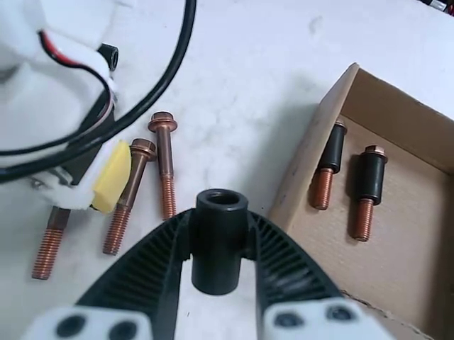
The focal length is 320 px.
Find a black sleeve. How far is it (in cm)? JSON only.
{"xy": [218, 261], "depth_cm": 12.1}
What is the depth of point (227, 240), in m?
0.118
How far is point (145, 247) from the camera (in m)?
0.103
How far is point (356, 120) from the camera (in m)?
0.269
